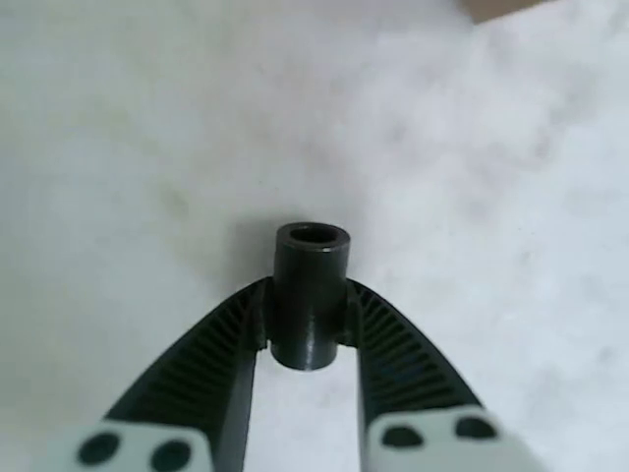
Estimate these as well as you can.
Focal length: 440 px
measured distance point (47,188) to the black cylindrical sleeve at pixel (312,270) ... 8 centimetres
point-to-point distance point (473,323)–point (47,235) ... 13 centimetres
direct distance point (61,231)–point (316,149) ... 7 centimetres
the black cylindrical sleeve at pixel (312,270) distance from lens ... 11 centimetres
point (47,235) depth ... 12 centimetres
